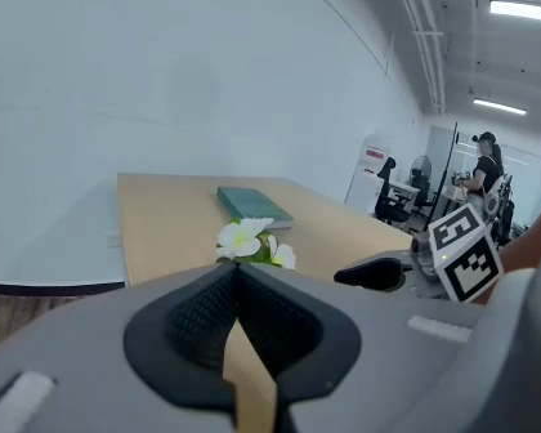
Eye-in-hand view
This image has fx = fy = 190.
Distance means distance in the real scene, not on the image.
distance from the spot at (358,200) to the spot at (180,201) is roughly 2.037m
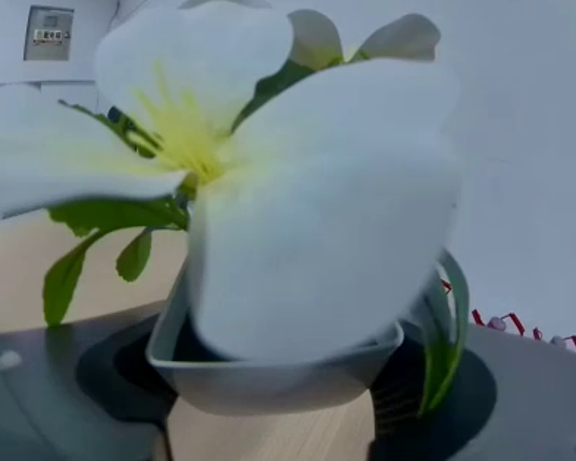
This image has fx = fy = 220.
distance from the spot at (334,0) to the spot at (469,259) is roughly 1.119m
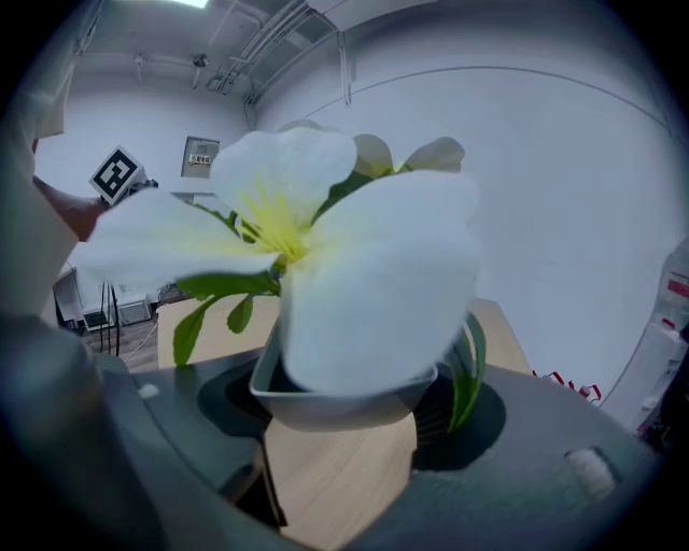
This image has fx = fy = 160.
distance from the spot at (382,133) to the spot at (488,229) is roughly 0.823m
